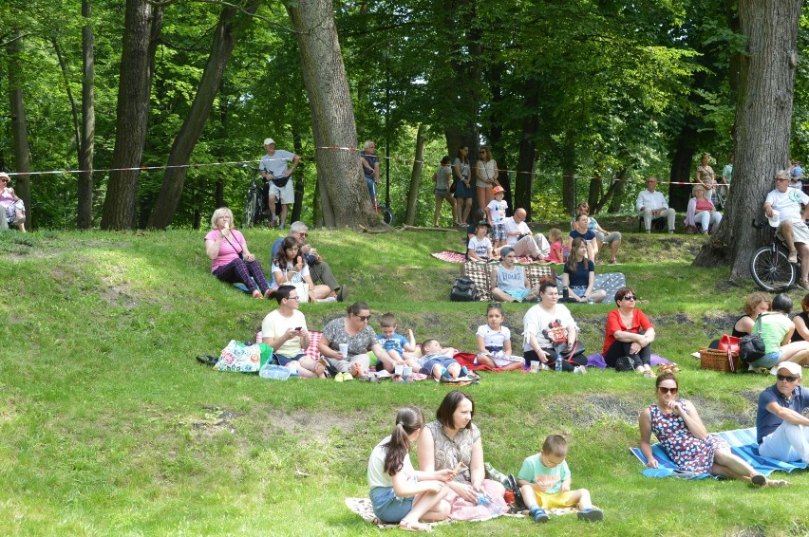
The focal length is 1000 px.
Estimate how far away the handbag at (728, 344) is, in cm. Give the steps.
Edge pixels: (718, 343), (739, 347)
Real span ≈ 26.1 cm
Span in the image = sqrt((739 - 718)^2 + (347 - 343)^2) = 21 px
Depth = focal length * real span / span in the image = 1000 * 26.1 / 21 = 1242.9 cm
